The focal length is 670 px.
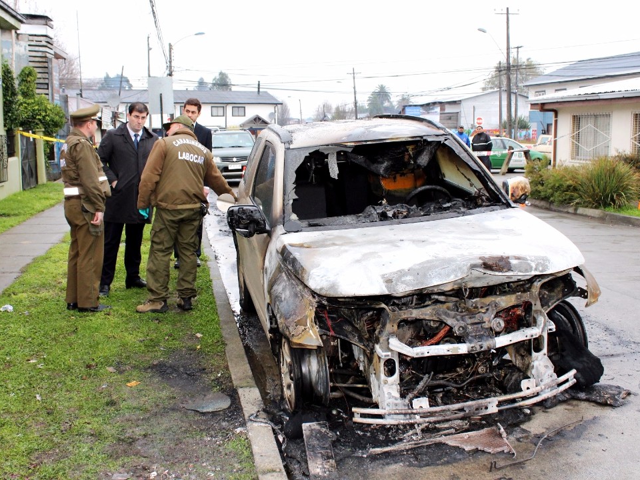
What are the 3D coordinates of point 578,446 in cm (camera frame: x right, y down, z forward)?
(149, 119, 387)

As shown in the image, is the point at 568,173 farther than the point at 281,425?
Yes

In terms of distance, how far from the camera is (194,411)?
447 cm

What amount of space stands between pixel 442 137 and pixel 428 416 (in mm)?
2619

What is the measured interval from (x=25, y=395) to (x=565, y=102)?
60.6ft

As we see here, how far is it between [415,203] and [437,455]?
8.21 ft

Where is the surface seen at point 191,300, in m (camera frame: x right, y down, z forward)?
(-1.33, 0.62, 6.95)

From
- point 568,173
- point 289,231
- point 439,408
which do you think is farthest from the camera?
point 568,173

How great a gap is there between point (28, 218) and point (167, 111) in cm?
707

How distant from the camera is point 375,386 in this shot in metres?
3.82

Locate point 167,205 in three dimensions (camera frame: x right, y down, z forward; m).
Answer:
(-1.44, -0.33, 6.30)

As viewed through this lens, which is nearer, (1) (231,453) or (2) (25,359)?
(1) (231,453)

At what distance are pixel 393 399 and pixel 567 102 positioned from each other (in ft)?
59.0

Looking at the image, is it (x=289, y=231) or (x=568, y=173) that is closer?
(x=289, y=231)

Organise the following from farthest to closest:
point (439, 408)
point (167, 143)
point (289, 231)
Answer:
point (167, 143) > point (289, 231) > point (439, 408)

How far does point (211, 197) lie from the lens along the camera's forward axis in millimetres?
17689

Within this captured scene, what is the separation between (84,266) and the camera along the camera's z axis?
6403 mm

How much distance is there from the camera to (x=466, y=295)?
3.83 metres

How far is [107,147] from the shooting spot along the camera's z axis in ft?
23.0

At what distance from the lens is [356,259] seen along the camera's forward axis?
3997 mm

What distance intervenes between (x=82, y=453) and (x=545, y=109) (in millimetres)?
20136

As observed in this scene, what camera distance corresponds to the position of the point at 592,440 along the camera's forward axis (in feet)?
12.9

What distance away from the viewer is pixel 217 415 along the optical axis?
4430 mm
